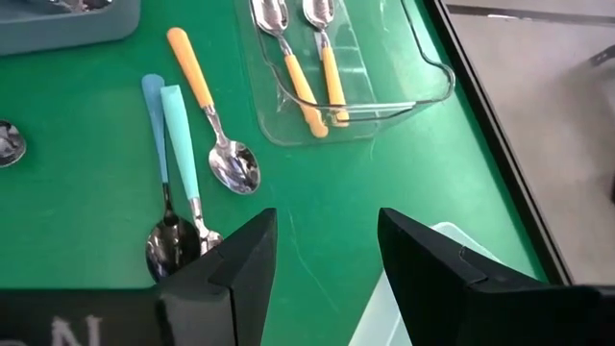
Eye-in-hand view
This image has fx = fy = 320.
Tapping the orange spoon located at 207,96 on its left edge sends it which way, toward the centre or away from the centre of the image?
[a] away from the centre [b] toward the centre
b
If a curtain were drawn across the photo starting from the right edge, would the teal spoon located at 184,144 be hidden before the centre is?
[a] no [b] yes
a
If you guide a person sharing the camera's view toward the teal spoon located at 184,144 by clock directions, with 12 straight ahead, is it closer to 3 o'clock or 9 o'clock?
[a] 9 o'clock [b] 3 o'clock
a
Could a small rightward step, from the camera's view, help line the gripper up with the blue spoon located at 156,126?
[a] no [b] yes
a
